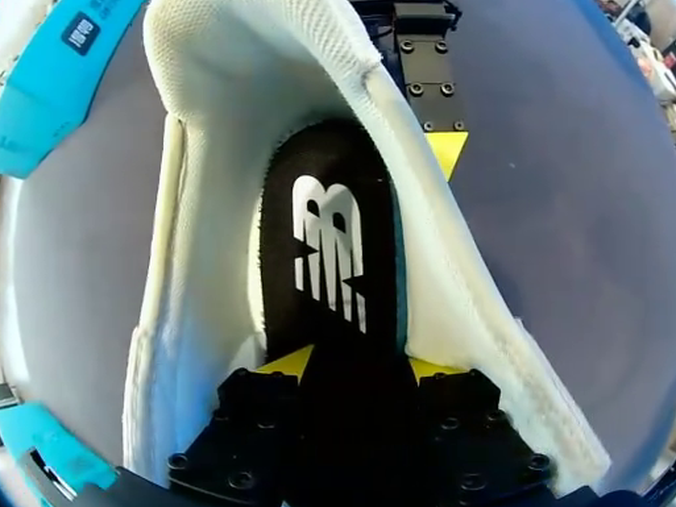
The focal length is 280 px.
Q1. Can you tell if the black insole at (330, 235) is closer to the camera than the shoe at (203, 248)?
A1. no

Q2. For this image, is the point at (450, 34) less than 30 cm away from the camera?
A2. yes

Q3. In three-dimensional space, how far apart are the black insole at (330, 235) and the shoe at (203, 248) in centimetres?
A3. 4.7

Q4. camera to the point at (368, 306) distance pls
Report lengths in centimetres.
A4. 10.4

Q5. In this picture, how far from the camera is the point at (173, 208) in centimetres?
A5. 6.6

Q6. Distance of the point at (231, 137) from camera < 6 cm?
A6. no

